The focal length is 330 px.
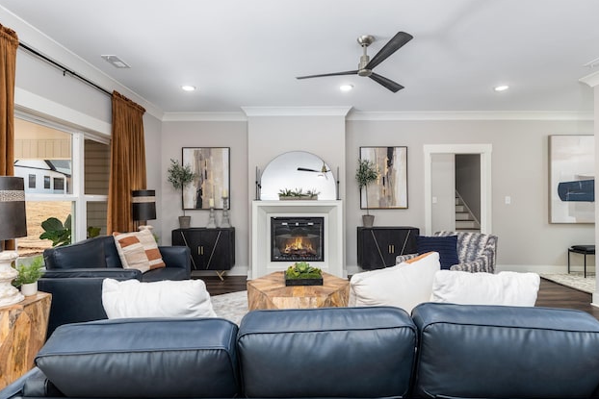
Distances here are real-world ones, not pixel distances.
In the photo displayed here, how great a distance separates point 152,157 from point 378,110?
11.5 ft

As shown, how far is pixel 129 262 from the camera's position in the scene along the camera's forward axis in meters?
3.26

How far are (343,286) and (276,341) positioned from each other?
185 centimetres

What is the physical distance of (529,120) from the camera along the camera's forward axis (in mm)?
5302

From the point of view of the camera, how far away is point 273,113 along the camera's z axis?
199 inches

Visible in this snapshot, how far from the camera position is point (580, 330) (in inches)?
35.0

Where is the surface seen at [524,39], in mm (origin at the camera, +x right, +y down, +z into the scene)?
(1939, -1378, 2867)

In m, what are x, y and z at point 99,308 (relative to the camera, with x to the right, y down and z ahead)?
(-1.43, 0.78, 2.40)

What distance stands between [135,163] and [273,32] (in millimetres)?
2607

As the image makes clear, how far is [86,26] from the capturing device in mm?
2641

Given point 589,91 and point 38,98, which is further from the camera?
point 589,91

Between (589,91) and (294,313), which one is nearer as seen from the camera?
(294,313)

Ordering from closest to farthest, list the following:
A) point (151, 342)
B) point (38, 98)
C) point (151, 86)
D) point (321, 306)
point (151, 342) < point (321, 306) < point (38, 98) < point (151, 86)

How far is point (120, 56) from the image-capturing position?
125 inches

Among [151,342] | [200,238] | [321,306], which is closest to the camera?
[151,342]

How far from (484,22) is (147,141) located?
14.2ft

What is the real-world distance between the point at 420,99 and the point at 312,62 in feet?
6.57

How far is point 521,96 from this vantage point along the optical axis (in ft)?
14.7

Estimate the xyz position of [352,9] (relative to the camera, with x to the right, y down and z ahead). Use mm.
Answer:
(383, -1364, 2386)

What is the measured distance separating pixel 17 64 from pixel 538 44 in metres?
4.35

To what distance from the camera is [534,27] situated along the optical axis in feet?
8.70

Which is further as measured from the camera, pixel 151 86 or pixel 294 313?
pixel 151 86

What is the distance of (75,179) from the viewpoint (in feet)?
11.5
